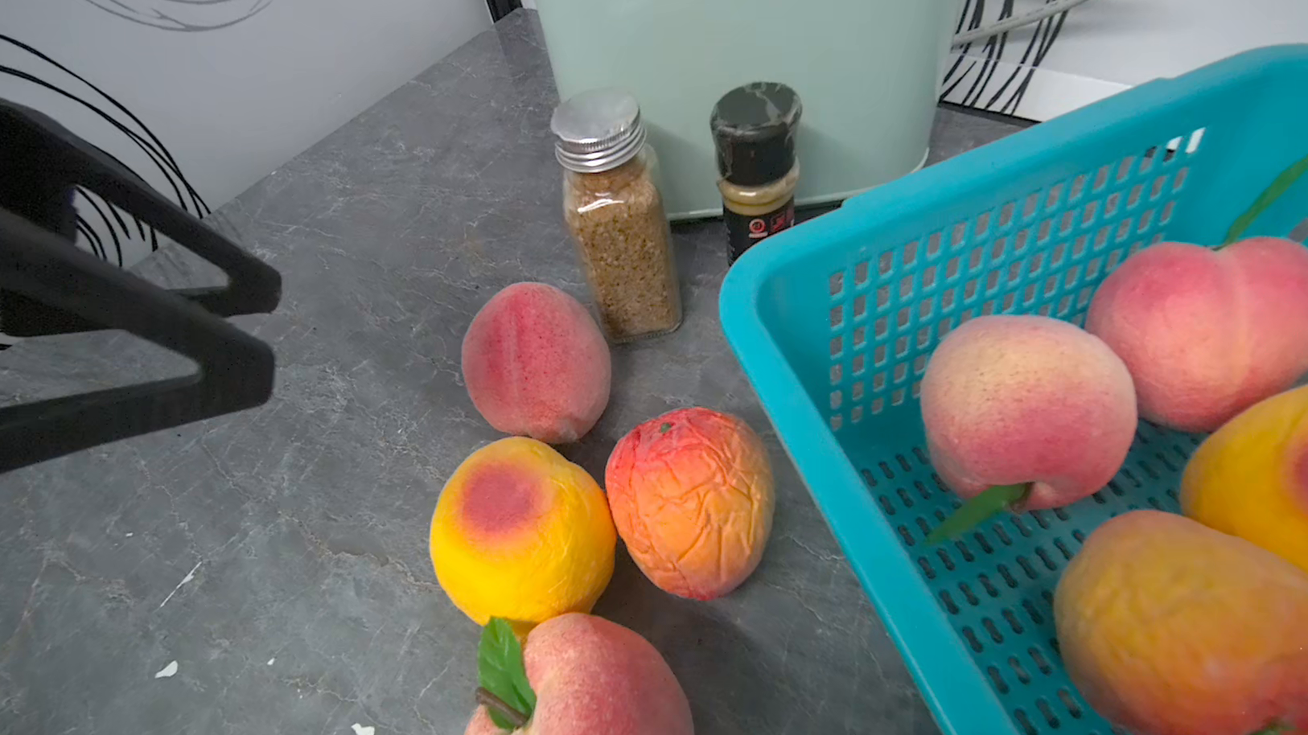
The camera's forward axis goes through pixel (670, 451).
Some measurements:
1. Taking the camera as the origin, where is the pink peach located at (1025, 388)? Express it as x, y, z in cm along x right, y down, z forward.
[12.7, -2.0, 18.8]
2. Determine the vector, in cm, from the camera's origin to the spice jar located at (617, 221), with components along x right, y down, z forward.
[-2.2, -10.3, 26.3]
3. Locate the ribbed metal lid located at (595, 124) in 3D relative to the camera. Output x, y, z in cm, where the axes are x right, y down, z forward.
[-3.0, -13.6, 24.1]
